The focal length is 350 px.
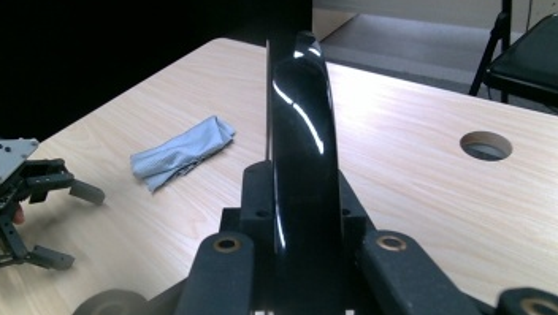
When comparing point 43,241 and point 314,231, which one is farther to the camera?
point 43,241

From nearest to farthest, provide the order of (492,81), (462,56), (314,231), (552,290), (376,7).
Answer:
(314,231) < (552,290) < (492,81) < (376,7) < (462,56)

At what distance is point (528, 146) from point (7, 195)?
54.1 cm

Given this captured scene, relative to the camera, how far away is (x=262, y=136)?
45.9 cm

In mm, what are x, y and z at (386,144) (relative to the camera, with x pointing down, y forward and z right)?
(-15, 412, 125)

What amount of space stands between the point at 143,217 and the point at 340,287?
1.162ft

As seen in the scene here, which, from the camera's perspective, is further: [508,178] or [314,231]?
[508,178]

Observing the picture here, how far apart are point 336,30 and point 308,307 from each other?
2.35m

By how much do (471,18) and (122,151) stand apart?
1.45m

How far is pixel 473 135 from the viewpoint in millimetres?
407

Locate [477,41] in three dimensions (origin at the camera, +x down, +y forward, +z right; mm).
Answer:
(-604, 1875, 1037)

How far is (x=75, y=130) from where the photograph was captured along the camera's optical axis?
1.787 ft

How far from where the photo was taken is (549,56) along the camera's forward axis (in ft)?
2.87

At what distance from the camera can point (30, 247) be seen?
14.78 inches

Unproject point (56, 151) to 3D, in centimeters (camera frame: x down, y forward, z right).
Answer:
(-1.0, 51.0, -34.5)

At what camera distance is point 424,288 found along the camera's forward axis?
61 mm

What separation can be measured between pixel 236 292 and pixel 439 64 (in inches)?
77.55

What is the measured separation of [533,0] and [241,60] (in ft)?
3.84

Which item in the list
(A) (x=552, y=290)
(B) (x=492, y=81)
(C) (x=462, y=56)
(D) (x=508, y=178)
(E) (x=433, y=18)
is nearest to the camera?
(A) (x=552, y=290)

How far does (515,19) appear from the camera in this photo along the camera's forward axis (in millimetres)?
1287

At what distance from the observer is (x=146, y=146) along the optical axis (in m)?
0.48

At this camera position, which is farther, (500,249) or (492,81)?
(492,81)

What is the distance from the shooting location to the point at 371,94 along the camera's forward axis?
492 mm
